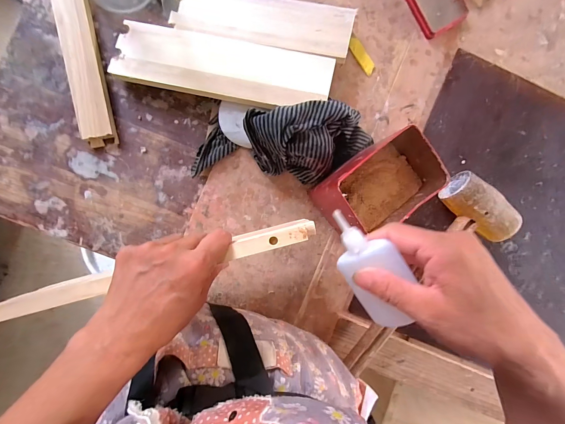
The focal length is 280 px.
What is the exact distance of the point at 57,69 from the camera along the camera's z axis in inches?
16.94

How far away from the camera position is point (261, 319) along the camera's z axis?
37.8 cm

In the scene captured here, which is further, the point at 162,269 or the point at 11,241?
the point at 11,241

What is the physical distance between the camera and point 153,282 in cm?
21.9

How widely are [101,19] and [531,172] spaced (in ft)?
2.382

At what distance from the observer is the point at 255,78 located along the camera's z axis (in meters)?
0.409

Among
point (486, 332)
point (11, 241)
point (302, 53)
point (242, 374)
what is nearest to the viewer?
point (486, 332)

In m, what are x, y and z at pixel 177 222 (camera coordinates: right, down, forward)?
(-0.168, 0.016, 0.448)

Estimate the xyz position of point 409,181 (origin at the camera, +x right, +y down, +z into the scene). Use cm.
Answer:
(15.4, -3.7, 34.0)

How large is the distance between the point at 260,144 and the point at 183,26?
0.742ft

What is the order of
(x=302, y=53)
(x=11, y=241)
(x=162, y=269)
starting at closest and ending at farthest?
(x=162, y=269), (x=302, y=53), (x=11, y=241)

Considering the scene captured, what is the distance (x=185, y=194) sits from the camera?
449 millimetres

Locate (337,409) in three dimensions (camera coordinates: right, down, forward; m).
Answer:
(0.041, 0.147, 0.209)

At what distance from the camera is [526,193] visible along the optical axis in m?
0.456

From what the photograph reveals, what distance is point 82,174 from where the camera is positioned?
433 millimetres

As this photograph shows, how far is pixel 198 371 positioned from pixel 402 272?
8.54 inches

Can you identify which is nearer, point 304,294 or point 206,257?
point 206,257

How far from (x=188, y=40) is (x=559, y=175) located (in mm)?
627

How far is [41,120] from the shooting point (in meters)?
0.432

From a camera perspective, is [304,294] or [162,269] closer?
[162,269]

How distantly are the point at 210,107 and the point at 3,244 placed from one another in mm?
1159

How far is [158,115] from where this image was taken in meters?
0.446

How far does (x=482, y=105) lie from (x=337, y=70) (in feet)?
0.772
